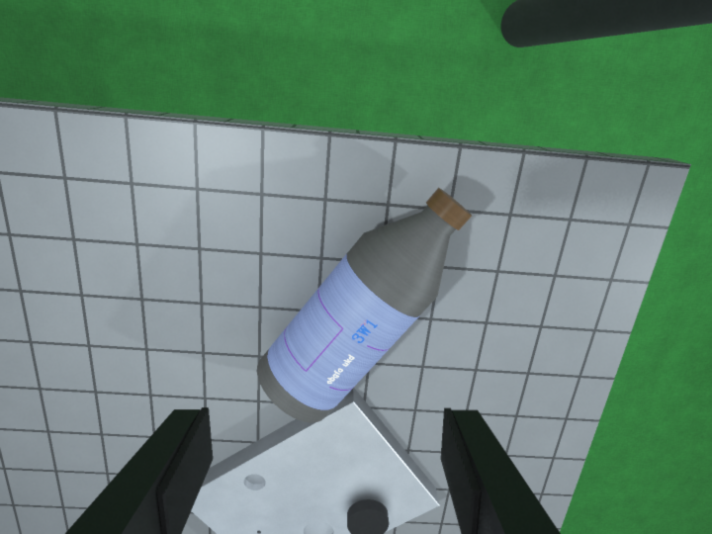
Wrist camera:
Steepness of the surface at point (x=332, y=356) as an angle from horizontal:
8 degrees
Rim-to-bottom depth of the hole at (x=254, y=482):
0.007 m
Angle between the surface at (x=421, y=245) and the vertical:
58 degrees
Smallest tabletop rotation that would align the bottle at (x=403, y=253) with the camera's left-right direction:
52 degrees
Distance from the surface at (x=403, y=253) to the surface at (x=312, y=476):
0.244 m
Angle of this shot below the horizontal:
67 degrees
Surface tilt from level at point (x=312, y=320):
56 degrees
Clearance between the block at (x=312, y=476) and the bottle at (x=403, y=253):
0.018 m
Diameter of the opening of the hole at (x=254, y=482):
0.020 m
